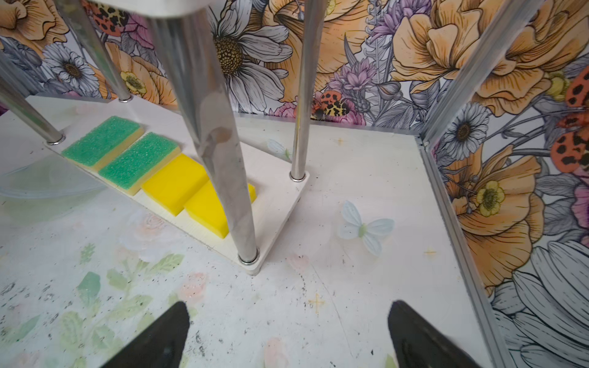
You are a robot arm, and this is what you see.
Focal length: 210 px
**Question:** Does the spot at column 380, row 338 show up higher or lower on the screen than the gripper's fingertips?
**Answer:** lower

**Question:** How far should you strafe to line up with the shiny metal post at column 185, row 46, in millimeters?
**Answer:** 42 left

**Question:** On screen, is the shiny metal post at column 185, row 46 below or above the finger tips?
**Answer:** above

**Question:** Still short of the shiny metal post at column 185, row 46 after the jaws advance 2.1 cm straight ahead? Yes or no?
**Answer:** yes

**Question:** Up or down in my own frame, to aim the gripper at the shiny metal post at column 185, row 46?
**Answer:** up

